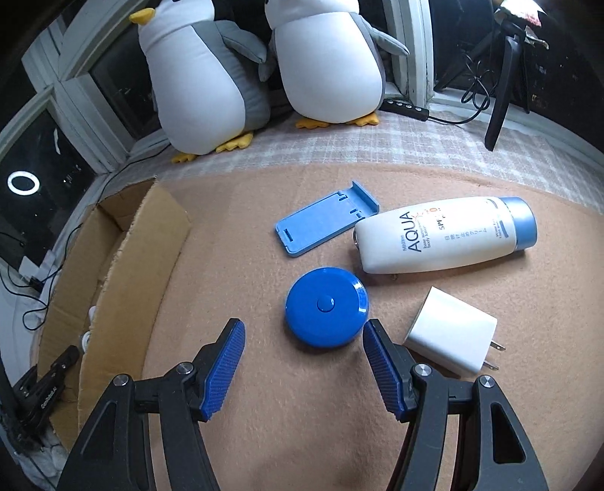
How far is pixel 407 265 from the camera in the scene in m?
0.128

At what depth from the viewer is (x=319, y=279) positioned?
0.462 ft

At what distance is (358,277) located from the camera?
0.150 meters

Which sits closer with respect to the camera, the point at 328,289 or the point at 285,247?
the point at 328,289

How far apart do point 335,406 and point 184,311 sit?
13.5 cm

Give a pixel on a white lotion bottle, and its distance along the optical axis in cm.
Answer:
[445, 234], 12.1 cm

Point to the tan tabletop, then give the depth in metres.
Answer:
(302, 415), 0.115 metres

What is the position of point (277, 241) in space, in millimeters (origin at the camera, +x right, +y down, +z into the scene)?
(-20, -16, 180)

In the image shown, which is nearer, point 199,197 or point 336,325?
point 336,325

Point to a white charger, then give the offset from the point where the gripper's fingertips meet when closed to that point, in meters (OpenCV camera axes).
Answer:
(451,336), offset (0.074, 0.001, -0.032)

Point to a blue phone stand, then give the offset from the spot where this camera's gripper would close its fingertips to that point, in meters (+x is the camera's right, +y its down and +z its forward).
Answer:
(324,219), offset (0.015, -0.069, 0.045)

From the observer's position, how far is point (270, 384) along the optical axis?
12.9 centimetres

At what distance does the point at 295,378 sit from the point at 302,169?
18.5cm

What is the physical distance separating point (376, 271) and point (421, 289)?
0.111 feet

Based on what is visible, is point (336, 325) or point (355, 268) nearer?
point (336, 325)

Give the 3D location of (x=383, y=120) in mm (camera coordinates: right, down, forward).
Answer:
(100, -177, 239)

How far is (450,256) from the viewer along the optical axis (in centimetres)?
12.1

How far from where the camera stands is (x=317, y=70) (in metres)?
0.181

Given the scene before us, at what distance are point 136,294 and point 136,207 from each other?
0.123 meters

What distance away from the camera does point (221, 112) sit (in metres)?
0.233

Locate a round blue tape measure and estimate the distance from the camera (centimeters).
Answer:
(326,306), 13.2 centimeters

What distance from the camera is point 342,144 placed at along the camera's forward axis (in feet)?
0.749
